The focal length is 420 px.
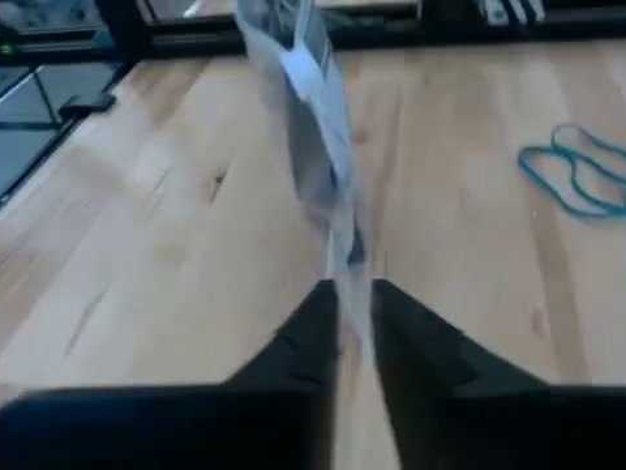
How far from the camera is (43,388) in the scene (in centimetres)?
23.3

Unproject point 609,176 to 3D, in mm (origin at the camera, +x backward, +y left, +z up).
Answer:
(-274, -197, 38)

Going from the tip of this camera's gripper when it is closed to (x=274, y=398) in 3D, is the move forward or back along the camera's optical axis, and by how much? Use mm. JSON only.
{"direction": "back", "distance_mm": 73}

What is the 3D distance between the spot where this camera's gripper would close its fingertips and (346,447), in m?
0.112

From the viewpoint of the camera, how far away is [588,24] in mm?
385

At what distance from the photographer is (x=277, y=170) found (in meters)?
0.331

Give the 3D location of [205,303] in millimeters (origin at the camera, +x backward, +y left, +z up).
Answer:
(-255, 64, -41)

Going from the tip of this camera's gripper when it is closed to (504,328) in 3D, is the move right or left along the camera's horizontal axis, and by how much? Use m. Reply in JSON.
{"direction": "right", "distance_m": 0.086}

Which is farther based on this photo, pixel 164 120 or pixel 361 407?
pixel 164 120

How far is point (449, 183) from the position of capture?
0.961 ft

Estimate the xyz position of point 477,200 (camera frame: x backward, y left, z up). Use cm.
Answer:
(-27.9, -11.0, 2.3)

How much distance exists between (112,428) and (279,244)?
242 mm

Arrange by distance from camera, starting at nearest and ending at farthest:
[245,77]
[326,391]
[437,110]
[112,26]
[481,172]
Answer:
[326,391] < [481,172] < [437,110] < [245,77] < [112,26]

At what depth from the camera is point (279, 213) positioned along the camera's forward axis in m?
0.298

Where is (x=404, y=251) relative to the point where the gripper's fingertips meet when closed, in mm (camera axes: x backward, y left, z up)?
(-150, -44, 8)

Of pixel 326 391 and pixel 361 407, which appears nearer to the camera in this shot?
pixel 326 391

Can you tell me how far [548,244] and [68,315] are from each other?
295mm

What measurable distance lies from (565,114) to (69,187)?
0.407m

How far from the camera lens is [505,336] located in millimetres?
213

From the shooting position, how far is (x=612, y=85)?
341 millimetres

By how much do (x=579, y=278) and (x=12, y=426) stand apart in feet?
0.849

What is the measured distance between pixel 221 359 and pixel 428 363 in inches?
7.17

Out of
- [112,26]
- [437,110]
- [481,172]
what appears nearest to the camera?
[481,172]

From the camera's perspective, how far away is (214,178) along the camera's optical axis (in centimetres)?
33.6

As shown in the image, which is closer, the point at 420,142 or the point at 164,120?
the point at 420,142

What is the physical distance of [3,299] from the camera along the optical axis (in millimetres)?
282

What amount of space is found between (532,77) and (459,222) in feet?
0.626
